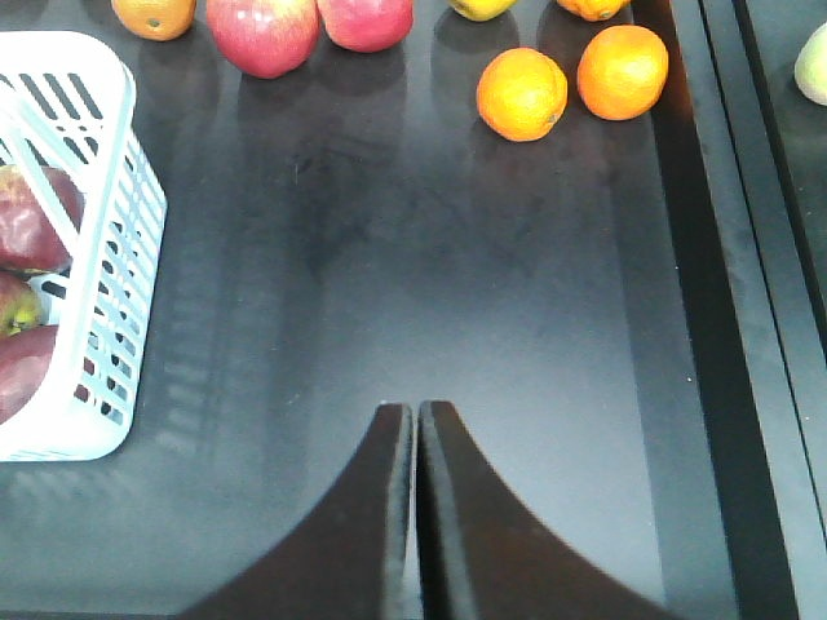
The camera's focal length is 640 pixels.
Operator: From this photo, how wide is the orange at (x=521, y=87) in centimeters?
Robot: Roughly 7.3 centimeters.
